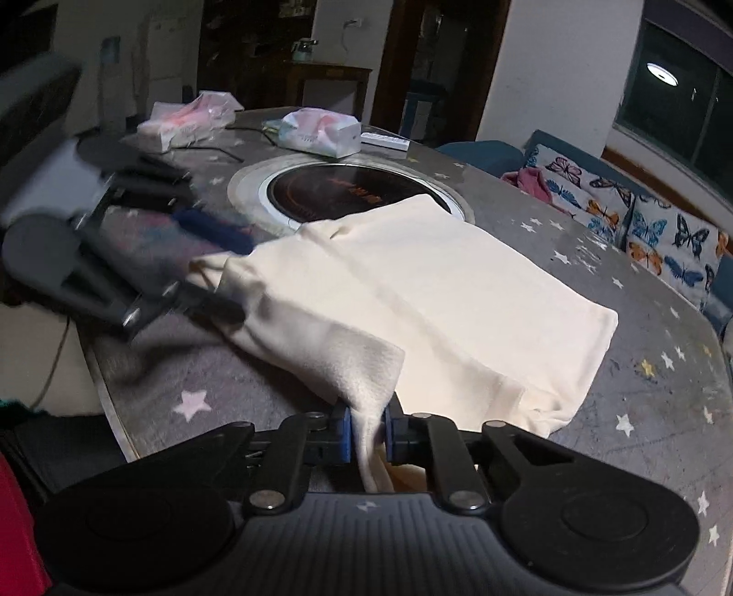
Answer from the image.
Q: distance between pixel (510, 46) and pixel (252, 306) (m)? 2.2
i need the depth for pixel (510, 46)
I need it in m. 1.4
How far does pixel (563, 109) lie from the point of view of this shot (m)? 1.4
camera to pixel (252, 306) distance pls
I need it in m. 0.2
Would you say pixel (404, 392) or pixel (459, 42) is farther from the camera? pixel (459, 42)
